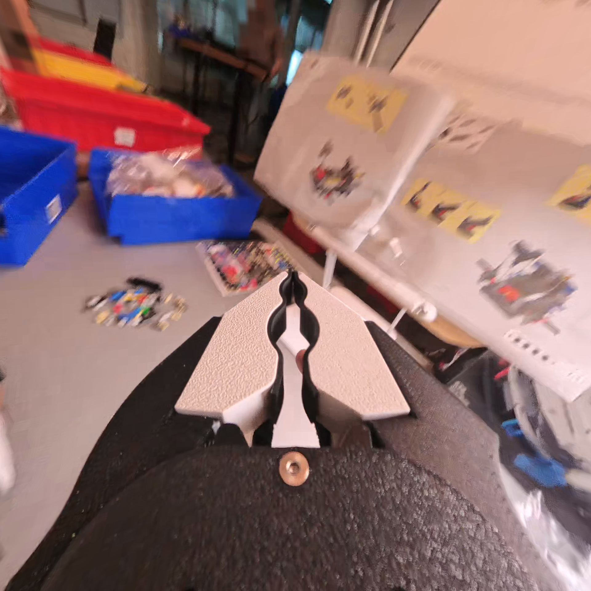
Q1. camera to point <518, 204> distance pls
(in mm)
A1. roughly 249 millimetres

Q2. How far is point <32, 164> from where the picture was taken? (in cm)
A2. roughly 48.2 centimetres

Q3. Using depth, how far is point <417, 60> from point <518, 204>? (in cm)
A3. roughly 22.7 centimetres

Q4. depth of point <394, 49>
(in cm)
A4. roughly 378.2 centimetres

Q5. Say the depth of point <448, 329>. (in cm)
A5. roughly 28.7 centimetres

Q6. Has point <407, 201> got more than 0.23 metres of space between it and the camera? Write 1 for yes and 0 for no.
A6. 1

